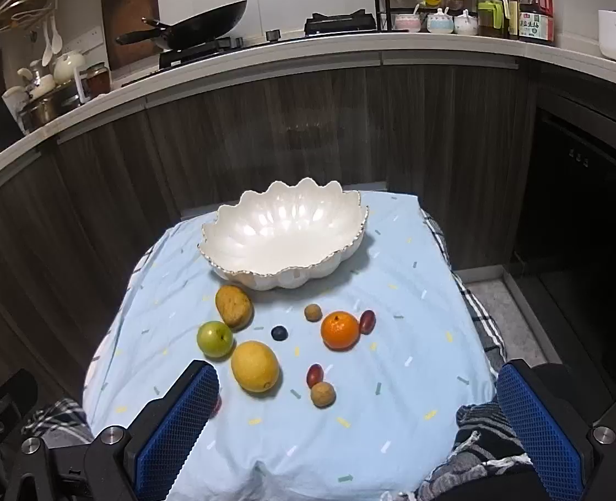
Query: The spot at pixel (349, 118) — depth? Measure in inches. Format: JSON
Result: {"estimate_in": 29.8}
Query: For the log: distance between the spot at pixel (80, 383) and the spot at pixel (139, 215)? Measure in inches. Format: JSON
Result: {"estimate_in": 21.4}
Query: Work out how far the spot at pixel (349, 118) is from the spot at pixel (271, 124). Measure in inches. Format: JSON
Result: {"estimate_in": 7.2}
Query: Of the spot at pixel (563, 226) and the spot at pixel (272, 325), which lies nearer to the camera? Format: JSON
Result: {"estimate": "spot at pixel (272, 325)"}
